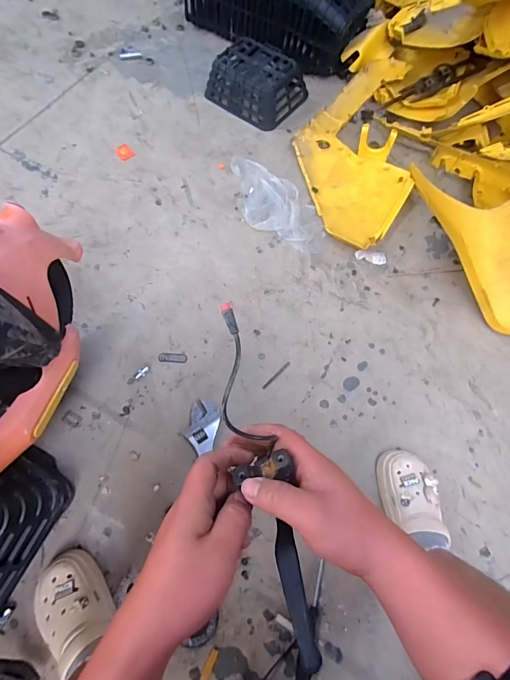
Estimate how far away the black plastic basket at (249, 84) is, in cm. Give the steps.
Edges: (216, 57), (299, 107)
Real size ≈ 34.6 cm
Size in the image = sqrt((299 - 216)^2 + (107 - 57)^2) = 97 px
Focal length ≈ 370 px
Distance = focal length * real size / size in the image = 370 * 34.6 / 97 = 132.0 cm
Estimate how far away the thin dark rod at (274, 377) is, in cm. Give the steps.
Edges: (289, 362), (263, 389)
Real size ≈ 9.4 cm
Size in the image = sqrt((289 - 263)^2 + (389 - 362)^2) = 37 px
Distance = focal length * real size / size in the image = 370 * 9.4 / 37 = 94.0 cm
